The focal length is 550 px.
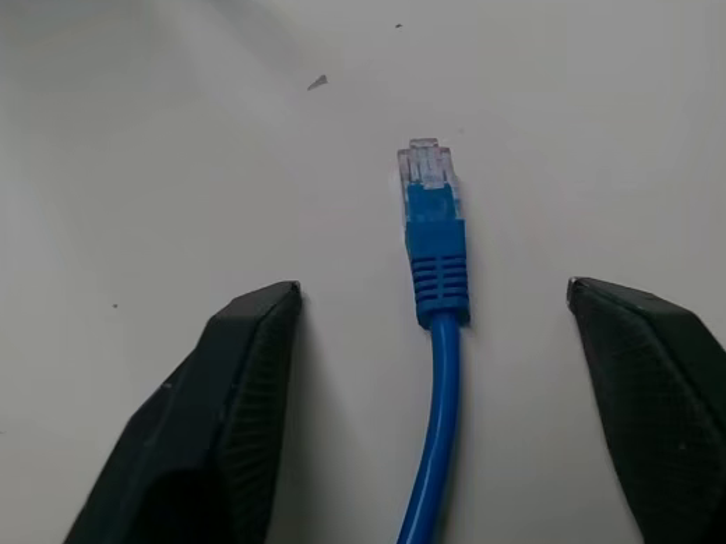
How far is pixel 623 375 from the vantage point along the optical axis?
7.9 centimetres

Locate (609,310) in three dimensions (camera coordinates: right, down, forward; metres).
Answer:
(0.037, 0.006, 0.082)

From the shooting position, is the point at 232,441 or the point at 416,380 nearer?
the point at 232,441

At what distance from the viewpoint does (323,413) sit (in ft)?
0.309

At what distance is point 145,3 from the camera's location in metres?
0.159

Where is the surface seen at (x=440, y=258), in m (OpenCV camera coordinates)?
(0.014, -0.002, 0.099)

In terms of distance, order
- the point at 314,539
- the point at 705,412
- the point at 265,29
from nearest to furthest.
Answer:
the point at 705,412
the point at 314,539
the point at 265,29

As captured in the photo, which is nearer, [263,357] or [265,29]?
[263,357]

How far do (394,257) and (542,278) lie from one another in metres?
0.029

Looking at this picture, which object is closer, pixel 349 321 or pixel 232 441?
pixel 232 441

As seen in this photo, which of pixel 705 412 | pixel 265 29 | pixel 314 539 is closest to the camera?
pixel 705 412

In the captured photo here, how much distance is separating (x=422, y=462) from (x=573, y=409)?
29mm

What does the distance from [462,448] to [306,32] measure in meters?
0.116

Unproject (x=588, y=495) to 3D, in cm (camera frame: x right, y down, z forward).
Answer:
(3.6, 3.5, 8.7)

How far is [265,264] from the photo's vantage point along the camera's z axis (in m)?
0.109

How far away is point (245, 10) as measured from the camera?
155 millimetres

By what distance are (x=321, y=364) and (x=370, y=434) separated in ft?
0.049

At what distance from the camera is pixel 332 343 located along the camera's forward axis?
0.329 ft

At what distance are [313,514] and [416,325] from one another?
0.036 meters

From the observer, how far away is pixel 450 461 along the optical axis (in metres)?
0.090

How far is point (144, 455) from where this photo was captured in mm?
61

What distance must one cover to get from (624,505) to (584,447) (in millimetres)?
10

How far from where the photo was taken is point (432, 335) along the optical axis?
9.6cm
